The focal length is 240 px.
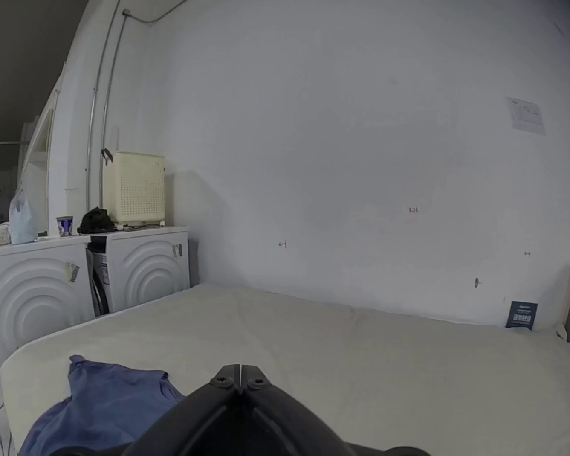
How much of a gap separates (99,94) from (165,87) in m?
0.596

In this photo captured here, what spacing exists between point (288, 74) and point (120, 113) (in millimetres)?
1529

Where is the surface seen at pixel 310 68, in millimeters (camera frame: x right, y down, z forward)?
(173, -882, 1172)

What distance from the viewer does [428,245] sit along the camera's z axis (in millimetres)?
977

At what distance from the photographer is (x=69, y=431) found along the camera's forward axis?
20.2cm

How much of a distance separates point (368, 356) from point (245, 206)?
1.022 metres

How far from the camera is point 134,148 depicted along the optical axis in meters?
1.854

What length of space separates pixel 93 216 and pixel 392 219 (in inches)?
62.22

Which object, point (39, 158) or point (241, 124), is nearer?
point (241, 124)

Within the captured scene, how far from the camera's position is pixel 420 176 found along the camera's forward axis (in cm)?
98.8

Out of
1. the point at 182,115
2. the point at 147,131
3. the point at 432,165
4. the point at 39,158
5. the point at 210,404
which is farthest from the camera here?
the point at 39,158

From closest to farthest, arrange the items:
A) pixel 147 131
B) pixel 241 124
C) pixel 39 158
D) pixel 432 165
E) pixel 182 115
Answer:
pixel 432 165
pixel 241 124
pixel 182 115
pixel 147 131
pixel 39 158

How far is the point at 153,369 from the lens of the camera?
0.477 metres

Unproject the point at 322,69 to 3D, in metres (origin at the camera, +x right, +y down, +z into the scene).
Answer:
(0.232, -0.856, 1.147)

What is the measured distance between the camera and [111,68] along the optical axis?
1.520 meters

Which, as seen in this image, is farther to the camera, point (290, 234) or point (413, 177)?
point (290, 234)

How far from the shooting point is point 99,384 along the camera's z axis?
0.364 metres

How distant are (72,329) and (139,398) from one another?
0.510 m

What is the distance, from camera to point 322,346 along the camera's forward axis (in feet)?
2.240

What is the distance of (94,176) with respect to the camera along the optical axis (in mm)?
1529

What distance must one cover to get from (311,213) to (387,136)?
0.528 meters

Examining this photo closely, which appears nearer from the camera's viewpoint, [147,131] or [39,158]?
[147,131]

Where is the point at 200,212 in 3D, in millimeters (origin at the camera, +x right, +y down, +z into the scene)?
(-557, -112, 1542)
